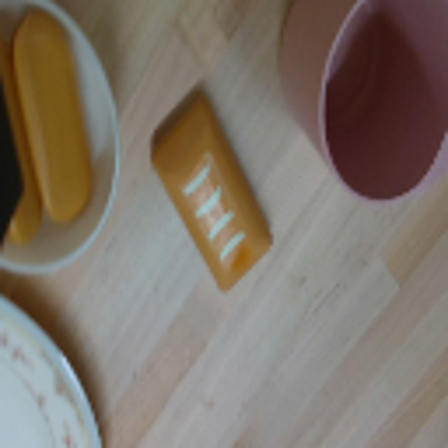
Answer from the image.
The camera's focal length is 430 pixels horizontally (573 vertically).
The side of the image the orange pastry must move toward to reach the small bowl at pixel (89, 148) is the left.
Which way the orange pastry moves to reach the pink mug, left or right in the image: right.
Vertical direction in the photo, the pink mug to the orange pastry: down.
